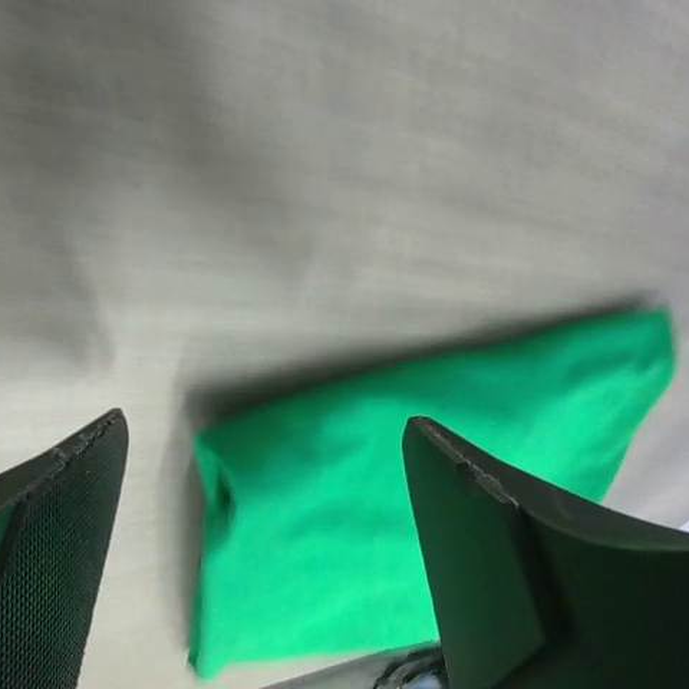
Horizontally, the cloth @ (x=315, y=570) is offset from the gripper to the right.
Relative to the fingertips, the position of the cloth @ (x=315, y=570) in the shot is lower.
